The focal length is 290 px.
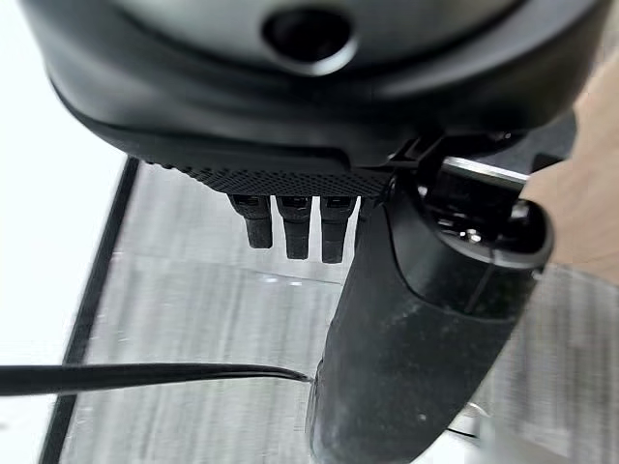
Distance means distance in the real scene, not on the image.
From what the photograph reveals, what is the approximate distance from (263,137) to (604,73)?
0.223 meters

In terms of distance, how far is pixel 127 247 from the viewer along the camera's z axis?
0.460 m

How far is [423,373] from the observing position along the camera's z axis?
64mm

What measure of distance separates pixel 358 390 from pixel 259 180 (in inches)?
2.37

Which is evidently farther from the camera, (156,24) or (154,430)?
(154,430)

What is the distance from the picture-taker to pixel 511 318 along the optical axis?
0.187 ft

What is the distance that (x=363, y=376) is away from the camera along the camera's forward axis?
72mm

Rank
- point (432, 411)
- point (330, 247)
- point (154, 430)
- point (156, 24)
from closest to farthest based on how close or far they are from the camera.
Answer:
point (156, 24), point (432, 411), point (330, 247), point (154, 430)

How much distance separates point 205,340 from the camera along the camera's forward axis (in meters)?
0.410

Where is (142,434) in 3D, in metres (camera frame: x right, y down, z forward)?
(-0.244, 0.259, 0.393)

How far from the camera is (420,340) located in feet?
0.198

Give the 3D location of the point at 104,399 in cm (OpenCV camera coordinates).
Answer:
(-30.8, 22.1, 41.1)

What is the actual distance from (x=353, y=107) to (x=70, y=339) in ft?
1.751

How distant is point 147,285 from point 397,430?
463 mm

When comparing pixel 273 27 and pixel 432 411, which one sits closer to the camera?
pixel 273 27

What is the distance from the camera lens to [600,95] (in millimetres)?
173

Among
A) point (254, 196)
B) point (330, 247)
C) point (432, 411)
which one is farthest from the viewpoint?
point (330, 247)

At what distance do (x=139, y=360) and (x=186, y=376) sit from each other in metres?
0.401

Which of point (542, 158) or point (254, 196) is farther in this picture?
point (254, 196)

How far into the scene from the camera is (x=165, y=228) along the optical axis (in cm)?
45.7

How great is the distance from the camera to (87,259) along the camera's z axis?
1.391 feet

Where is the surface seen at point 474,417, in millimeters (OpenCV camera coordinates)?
(171, 198, 332)

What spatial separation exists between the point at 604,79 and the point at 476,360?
21.0 centimetres
